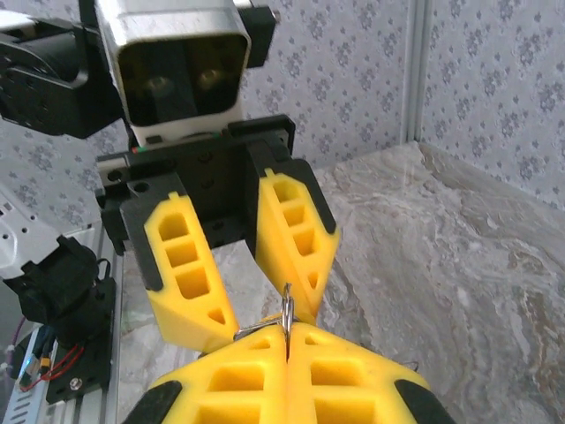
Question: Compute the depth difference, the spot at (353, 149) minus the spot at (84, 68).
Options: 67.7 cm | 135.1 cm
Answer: 67.7 cm

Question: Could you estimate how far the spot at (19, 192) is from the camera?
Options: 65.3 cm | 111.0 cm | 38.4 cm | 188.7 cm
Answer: 65.3 cm

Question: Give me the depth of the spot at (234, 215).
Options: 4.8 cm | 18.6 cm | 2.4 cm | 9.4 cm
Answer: 18.6 cm

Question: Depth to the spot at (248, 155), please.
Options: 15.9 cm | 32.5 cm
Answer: 15.9 cm

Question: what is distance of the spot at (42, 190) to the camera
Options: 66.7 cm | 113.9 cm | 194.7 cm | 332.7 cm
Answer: 66.7 cm

